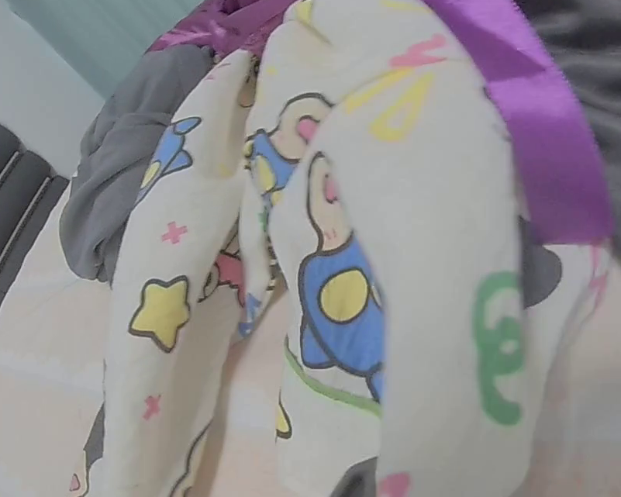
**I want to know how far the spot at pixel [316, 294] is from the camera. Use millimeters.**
84 mm

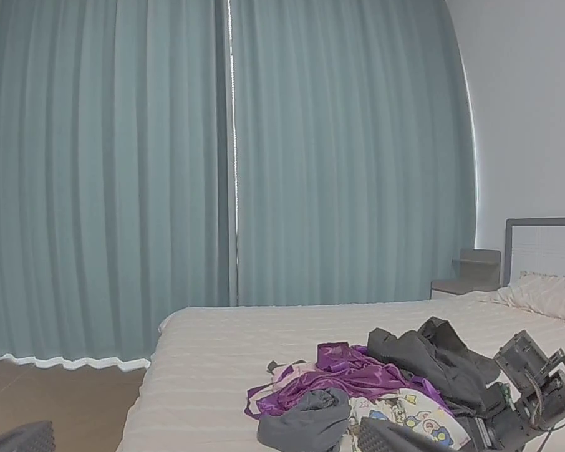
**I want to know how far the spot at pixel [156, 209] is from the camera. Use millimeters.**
1730 mm

